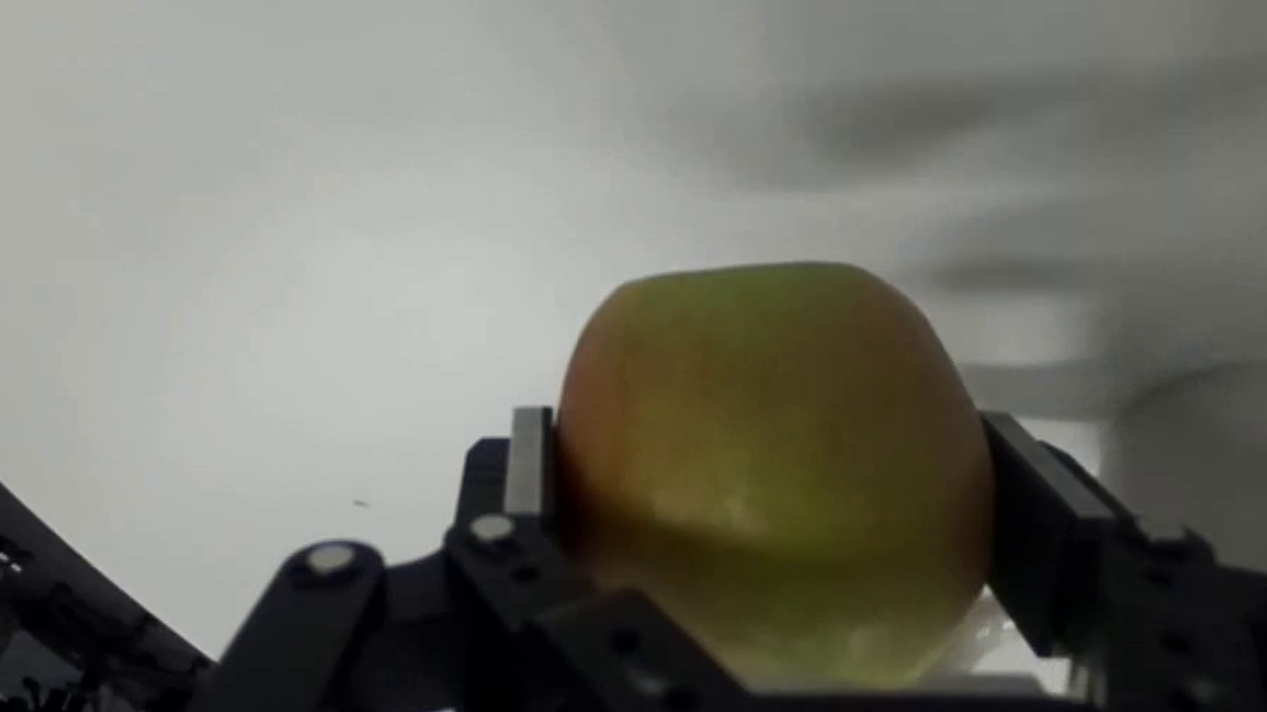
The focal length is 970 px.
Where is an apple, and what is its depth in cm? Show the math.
Location: (769, 385)
Opposite edges: (561, 476), (992, 476)
Apparent size = 992 − 561 = 431 px
Actual size ≈ 6.3 cm
Depth = focal length × actual size / apparent size = 970 × 6.3 / 431 = 14.2 cm
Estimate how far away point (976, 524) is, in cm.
14.0
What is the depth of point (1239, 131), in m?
0.155
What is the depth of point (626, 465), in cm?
13.7
